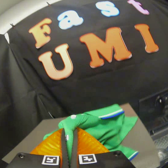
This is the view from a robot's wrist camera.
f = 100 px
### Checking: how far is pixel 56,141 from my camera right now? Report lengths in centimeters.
Close to 8.9 centimeters.

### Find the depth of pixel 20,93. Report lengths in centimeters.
Estimated at 84.9 centimeters.

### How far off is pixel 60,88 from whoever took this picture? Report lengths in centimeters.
That's 97.3 centimeters.

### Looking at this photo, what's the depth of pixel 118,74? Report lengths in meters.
0.844 meters or so.

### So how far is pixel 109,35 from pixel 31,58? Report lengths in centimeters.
That's roughly 82.3 centimeters.

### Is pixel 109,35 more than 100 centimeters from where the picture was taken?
No

